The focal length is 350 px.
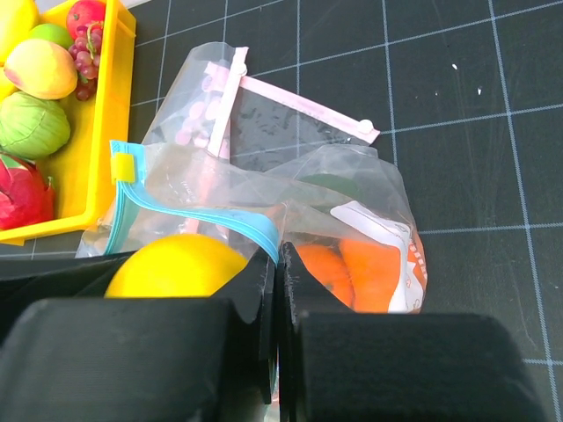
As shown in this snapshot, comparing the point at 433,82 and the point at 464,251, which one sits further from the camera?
the point at 433,82

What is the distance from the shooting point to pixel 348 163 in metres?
0.357

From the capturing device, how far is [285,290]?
0.091 m

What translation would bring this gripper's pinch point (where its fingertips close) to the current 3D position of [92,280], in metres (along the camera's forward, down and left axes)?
(0.014, 0.016, 0.088)

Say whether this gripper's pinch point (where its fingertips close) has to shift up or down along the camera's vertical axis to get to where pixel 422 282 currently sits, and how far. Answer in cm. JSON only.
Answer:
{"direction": "down", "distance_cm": 4.6}

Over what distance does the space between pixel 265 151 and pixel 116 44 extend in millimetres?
289

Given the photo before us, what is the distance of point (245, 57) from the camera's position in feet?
1.481

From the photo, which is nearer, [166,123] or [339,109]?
[339,109]

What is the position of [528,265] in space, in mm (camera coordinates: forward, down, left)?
(286, 46, -205)

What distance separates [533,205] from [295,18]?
1.131 ft

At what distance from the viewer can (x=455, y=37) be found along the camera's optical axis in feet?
1.165

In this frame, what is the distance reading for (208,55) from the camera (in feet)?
1.496

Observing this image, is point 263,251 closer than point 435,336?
No

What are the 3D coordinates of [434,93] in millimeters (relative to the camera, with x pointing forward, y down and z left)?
(349, -119, -154)

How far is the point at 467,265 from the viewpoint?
30.2cm

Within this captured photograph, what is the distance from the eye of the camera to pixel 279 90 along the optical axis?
1.371 ft

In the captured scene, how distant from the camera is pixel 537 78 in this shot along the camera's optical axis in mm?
317

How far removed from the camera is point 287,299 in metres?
0.083

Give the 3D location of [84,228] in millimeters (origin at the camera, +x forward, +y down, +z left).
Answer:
(430, 22, 249)

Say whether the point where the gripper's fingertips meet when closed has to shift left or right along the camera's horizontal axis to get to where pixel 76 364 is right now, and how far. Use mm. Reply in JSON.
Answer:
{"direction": "left", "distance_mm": 16}

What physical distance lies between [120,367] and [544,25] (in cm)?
44.0

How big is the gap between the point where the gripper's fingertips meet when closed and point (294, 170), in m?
0.238

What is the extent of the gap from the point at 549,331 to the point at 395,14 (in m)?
0.349

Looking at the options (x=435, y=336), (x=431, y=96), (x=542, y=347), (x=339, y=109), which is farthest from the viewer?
(x=339, y=109)

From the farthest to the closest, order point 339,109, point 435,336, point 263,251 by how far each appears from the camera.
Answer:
point 339,109, point 263,251, point 435,336

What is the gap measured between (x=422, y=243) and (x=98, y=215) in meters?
0.365

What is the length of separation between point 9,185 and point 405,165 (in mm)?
491
